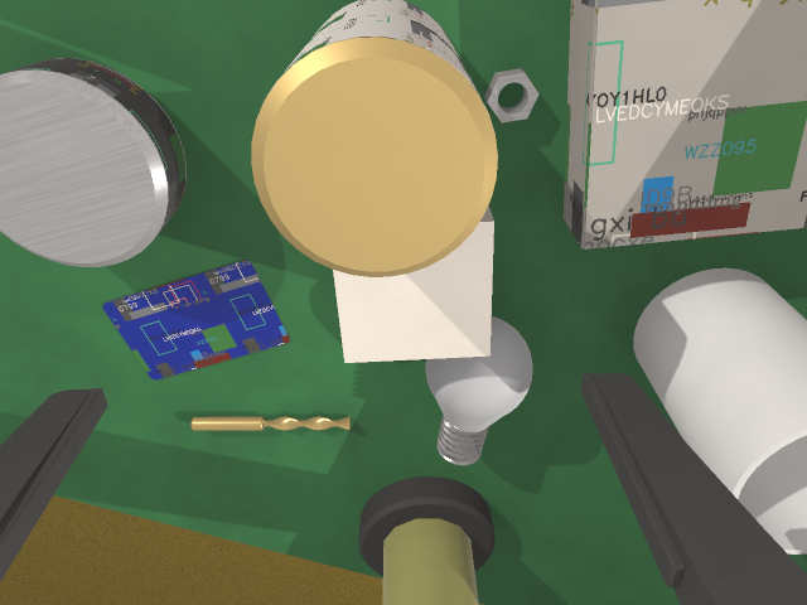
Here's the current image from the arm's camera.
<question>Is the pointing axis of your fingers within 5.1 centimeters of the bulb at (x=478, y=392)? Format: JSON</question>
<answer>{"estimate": false}</answer>
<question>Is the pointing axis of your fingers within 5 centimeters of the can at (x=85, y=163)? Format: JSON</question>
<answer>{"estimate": false}</answer>
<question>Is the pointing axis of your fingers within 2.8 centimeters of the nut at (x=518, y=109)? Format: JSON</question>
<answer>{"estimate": false}</answer>
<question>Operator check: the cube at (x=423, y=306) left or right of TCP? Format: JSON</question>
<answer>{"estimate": "right"}</answer>
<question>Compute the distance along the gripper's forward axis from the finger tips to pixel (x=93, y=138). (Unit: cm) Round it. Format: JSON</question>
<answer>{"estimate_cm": 15}</answer>
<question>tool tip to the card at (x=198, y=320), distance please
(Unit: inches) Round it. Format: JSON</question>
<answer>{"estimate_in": 9}</answer>
